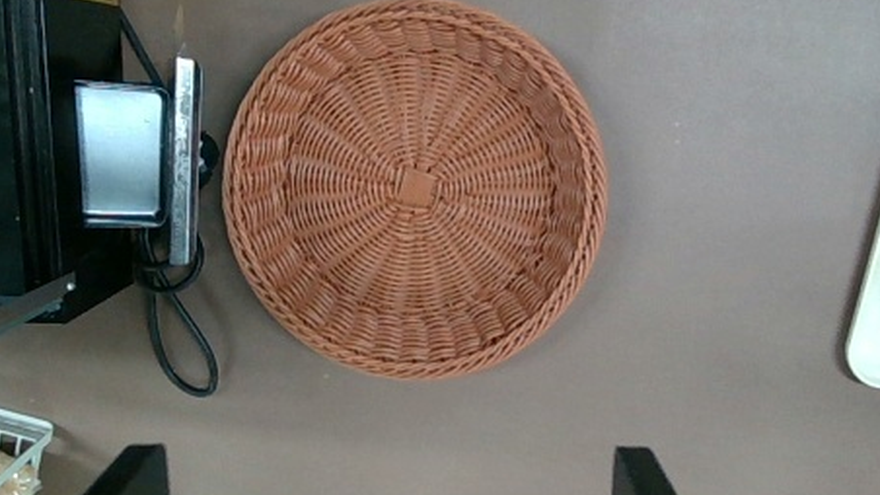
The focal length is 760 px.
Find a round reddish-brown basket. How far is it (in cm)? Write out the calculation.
Location: (415, 184)
Opposite edges: (224, 188), (606, 188)
Apparent size = 606 - 224 = 382 px
Physical size ~ 29.0 cm
Depth = focal length * physical size / apparent size = 760 * 29.0 / 382 = 57.7 cm
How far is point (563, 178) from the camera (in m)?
0.594
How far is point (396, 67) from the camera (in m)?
0.594
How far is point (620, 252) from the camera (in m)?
0.632
